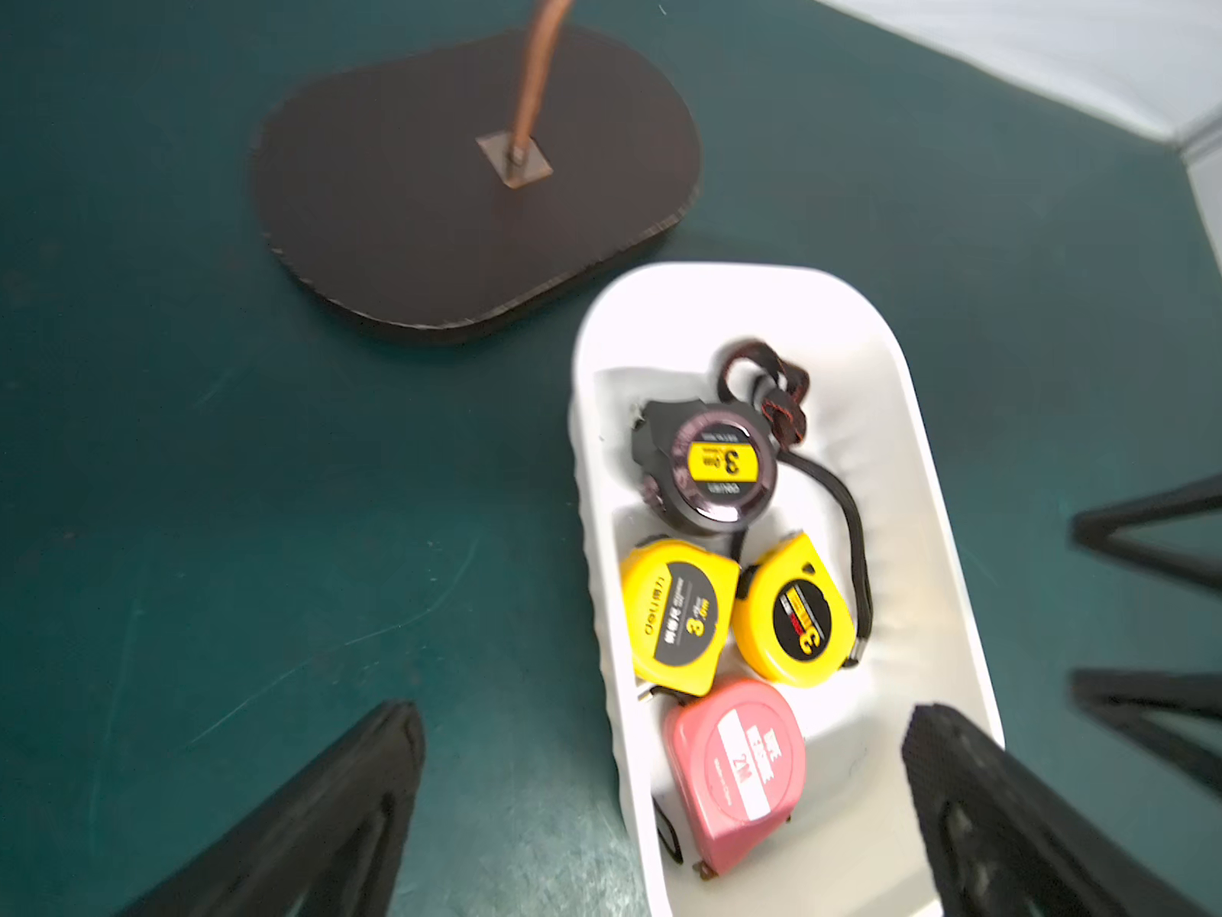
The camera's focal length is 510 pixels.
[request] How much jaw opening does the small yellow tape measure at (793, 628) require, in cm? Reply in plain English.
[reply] In reality, the small yellow tape measure at (793, 628) is 6 cm wide.
